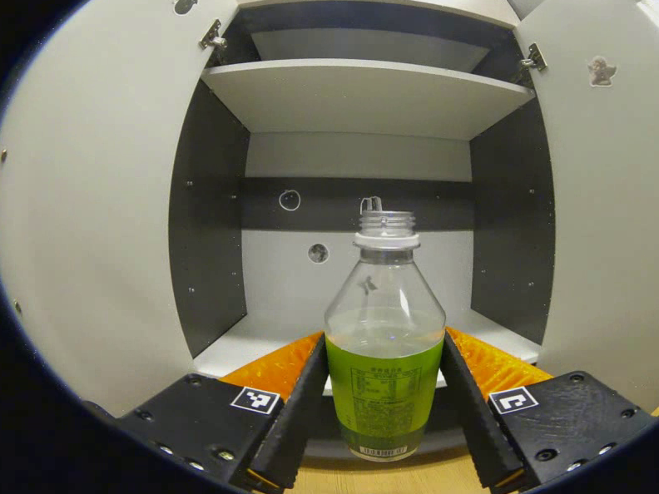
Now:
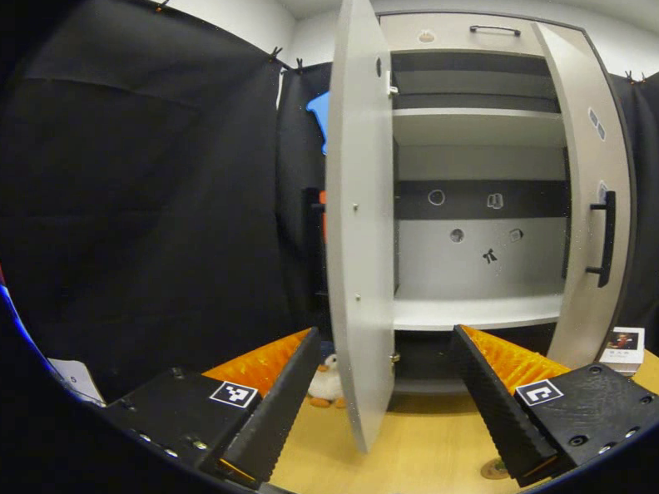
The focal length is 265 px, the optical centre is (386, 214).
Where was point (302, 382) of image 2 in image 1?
on the gripper
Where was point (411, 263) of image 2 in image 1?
[255, 289]
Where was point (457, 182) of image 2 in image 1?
[318, 180]
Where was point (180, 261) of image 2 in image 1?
out of view
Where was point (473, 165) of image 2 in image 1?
[342, 158]
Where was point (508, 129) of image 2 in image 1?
[386, 100]
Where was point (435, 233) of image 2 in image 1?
[288, 249]
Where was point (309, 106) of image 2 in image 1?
hidden
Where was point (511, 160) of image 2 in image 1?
[397, 153]
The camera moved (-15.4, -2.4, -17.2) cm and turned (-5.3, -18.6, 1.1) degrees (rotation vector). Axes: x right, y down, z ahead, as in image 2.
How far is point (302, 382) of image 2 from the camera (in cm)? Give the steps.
Match in image 1: it moves with the camera, so can't triangulate
Estimated depth ≈ 9.9 cm
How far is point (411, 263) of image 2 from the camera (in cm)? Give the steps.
Match in image 1: (255, 289)
Lens distortion: too large to triangulate
Estimated depth ≈ 69.8 cm
